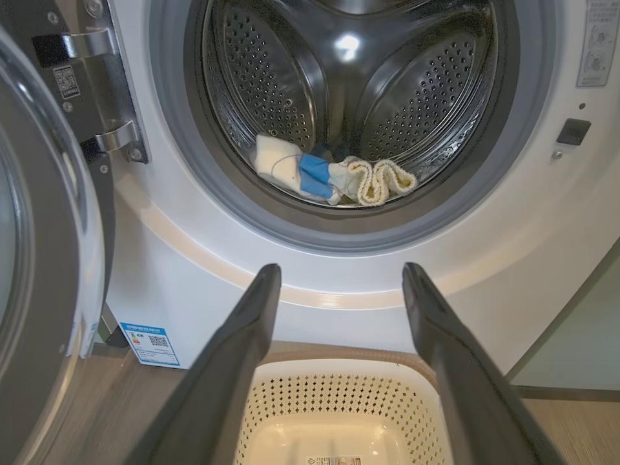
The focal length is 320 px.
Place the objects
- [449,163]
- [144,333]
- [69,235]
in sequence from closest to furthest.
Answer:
[69,235] < [449,163] < [144,333]

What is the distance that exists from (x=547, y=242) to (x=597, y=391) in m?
0.489

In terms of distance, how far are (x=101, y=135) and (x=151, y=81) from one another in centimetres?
5.9

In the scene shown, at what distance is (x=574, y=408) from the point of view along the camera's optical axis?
1.711 feet

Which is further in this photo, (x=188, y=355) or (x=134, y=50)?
(x=188, y=355)

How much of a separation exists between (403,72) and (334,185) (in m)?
0.264

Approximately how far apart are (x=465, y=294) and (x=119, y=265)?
1.353 ft

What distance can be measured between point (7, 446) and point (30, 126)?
0.174 metres

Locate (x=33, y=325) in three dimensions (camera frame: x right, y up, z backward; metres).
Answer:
(-0.170, -0.057, -0.205)

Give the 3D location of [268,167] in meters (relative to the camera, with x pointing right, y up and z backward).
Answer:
(-0.048, 0.076, -0.378)

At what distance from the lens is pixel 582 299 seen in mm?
342

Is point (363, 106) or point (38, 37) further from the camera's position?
point (363, 106)

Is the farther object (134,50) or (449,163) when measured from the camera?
(449,163)

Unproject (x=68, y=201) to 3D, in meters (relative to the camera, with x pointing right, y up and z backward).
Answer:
(-0.115, 0.015, -0.159)

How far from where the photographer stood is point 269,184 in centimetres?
38.3

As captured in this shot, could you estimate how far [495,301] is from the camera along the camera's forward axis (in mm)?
358

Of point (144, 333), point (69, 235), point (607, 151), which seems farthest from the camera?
point (144, 333)

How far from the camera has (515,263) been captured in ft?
1.046

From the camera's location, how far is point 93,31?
0.240 metres

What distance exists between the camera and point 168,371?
1.948 ft

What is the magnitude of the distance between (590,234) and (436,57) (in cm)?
34.7

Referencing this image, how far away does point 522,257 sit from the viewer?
313mm

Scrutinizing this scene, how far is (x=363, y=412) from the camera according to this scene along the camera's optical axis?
49.4cm
